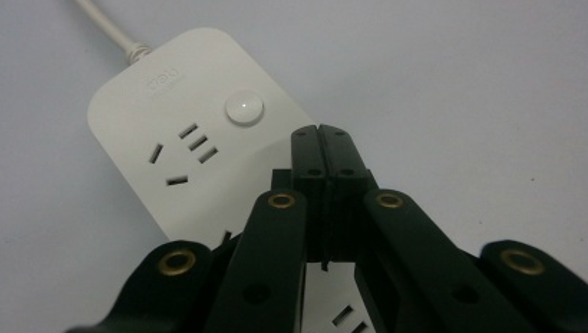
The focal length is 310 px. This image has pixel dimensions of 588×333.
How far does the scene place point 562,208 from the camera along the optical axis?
0.14 meters

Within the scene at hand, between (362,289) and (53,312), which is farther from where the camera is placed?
(53,312)

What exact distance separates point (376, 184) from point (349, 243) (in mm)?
18

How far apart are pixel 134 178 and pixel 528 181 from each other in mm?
171

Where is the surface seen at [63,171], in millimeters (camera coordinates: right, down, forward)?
(-108, 2, 145)

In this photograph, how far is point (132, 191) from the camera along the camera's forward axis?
14.1 centimetres

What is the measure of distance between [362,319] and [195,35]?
126mm

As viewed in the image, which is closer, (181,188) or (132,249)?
(181,188)

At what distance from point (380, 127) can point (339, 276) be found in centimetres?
8.6

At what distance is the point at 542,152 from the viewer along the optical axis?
0.491ft

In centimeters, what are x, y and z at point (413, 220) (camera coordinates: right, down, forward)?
(2.7, 1.2, 7.0)

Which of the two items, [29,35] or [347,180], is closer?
[347,180]

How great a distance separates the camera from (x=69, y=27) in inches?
6.72

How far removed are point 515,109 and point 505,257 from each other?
0.13 metres

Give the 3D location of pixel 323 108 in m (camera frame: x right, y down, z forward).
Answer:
(0.015, -0.030, 0.159)

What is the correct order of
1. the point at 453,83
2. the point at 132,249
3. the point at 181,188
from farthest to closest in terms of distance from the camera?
the point at 453,83, the point at 132,249, the point at 181,188

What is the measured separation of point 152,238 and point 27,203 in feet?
0.20

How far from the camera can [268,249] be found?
0.06 metres

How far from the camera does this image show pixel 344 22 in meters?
0.18

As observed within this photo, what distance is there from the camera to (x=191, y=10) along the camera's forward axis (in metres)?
0.18

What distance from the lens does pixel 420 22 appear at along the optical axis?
176 mm

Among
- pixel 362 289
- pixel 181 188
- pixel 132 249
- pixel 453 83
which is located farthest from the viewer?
pixel 453 83

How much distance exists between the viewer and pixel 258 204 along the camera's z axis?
75 mm
